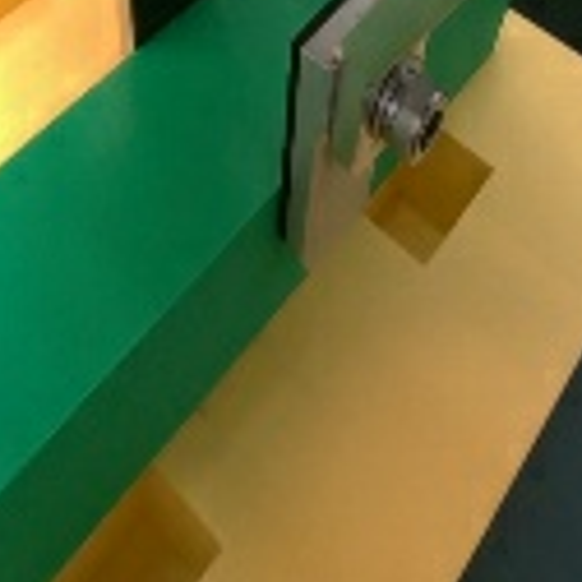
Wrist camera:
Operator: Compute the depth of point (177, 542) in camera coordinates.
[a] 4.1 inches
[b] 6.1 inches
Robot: b
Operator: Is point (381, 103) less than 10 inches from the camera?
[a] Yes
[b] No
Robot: a
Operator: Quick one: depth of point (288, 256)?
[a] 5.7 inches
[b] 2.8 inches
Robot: a
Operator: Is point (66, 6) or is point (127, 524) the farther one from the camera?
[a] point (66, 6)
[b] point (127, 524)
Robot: a
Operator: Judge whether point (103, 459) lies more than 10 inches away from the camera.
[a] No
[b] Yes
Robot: a
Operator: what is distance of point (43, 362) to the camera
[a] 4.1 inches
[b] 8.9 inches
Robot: a
